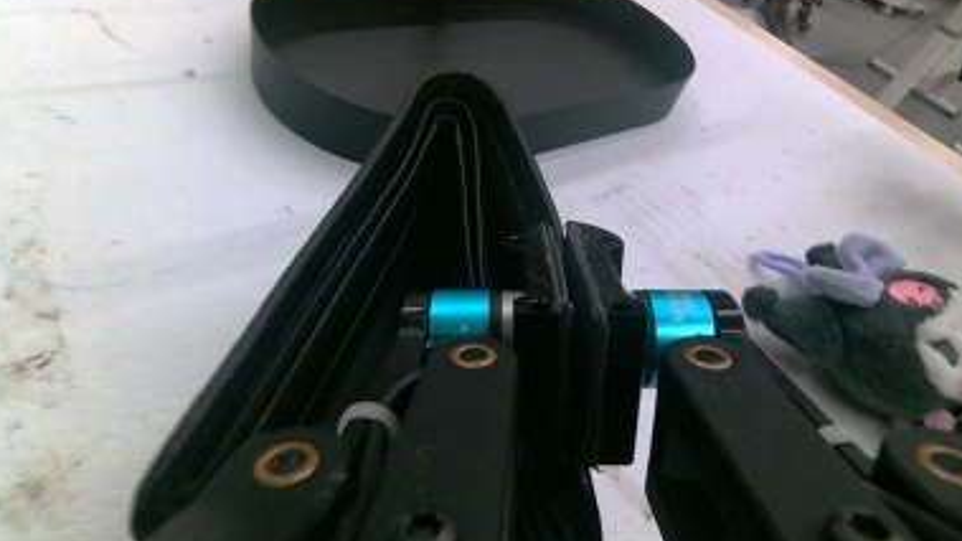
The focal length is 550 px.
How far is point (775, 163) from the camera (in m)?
0.377
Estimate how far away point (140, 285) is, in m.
0.181
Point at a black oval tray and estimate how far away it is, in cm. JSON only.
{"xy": [364, 29], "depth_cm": 33.7}
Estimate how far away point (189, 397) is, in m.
0.162
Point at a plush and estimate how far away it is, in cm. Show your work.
Pixel: (882, 323)
Edges: (876, 410), (949, 282)
Size in pixels = sqrt((949 - 876)**2 + (410 - 282)**2) = 147 px
True size ~ 6.2 cm
Distance from the camera = focal length * true size / size in pixels = 550 * 6.2 / 147 = 23.2 cm
